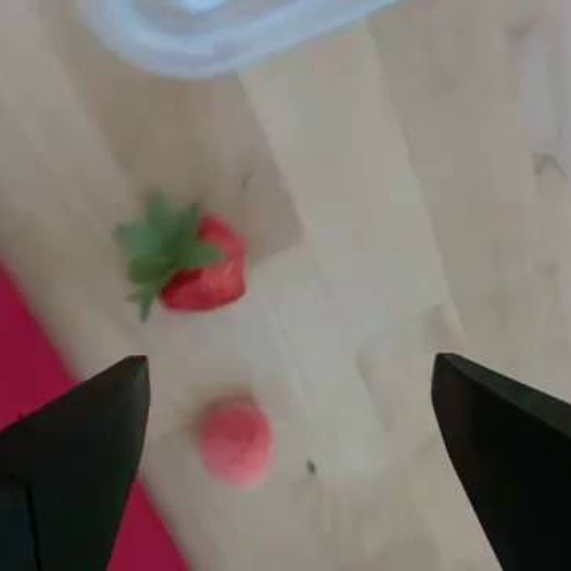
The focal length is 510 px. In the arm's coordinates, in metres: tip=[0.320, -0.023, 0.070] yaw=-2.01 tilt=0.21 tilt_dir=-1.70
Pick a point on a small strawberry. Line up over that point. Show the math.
Small strawberry: at (183, 246)
Going straight down, the gripper lands at: (238, 297)
Error right in the image ≈ -0.018 m
Error up in the image ≈ 0.016 m
Image right, in the arm's axes = (cos(yaw), sin(yaw)) = (cos(-2.01), sin(-2.01)) = (-0.425, -0.905)
Image up, in the arm's axes = (-sin(yaw), cos(yaw)) = (0.905, -0.425)
Move = error right × image right + error up × image up = -0.018 × (-0.425, -0.905) + 0.016 × (0.905, -0.425) = (0.022, 0.009) m
Goal = tip + move = (0.320, -0.023) + (0.022, 0.009) = (0.342, -0.014) m
Length of the move = √(0.022² + 0.009²) = 0.024 m
Lined up before moving (within 0.02 m)? 0.024 ≥ 0.02, so no
